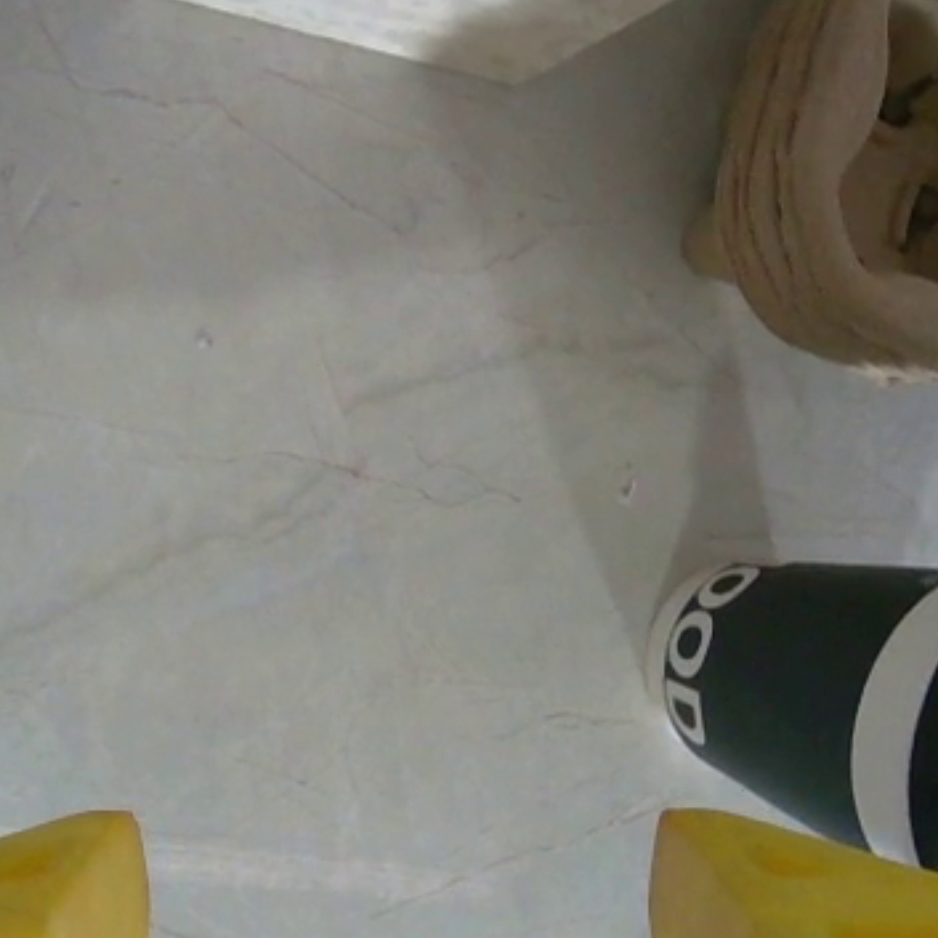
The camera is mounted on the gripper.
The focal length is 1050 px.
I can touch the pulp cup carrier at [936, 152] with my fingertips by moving 165 mm to the right, 23 mm up and 254 mm forward.
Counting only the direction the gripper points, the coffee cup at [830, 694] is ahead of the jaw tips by 129 mm.
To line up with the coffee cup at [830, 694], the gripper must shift right.
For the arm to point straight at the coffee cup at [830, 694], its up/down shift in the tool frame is 82 mm down.
